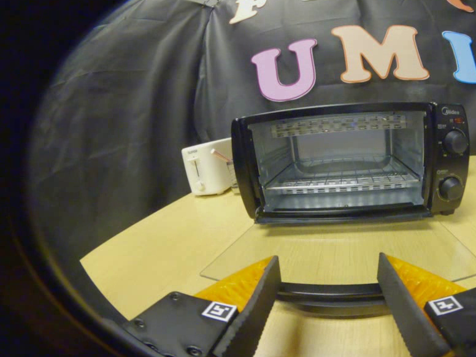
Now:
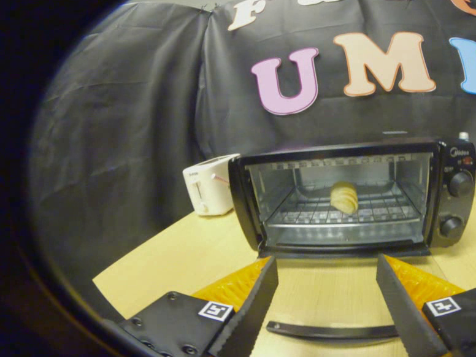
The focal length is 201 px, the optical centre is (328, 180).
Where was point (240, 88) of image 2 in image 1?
[239, 76]
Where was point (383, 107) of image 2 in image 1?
[379, 94]
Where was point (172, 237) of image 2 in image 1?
[166, 216]
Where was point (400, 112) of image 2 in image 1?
[395, 98]
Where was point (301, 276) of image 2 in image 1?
[300, 244]
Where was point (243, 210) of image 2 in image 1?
[243, 172]
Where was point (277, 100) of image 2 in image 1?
[276, 87]
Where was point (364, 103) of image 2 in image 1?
[360, 90]
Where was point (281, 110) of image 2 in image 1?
[280, 96]
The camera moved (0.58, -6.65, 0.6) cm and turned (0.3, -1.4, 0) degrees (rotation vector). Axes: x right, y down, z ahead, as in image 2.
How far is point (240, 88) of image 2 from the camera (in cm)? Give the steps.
Same point in image 1: (239, 76)
Lens distortion: too large to triangulate
Depth by eye ≈ 74.1 cm
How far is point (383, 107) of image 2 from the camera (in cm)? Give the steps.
Same point in image 1: (379, 94)
Lens distortion: too large to triangulate
Depth by eye ≈ 67.6 cm
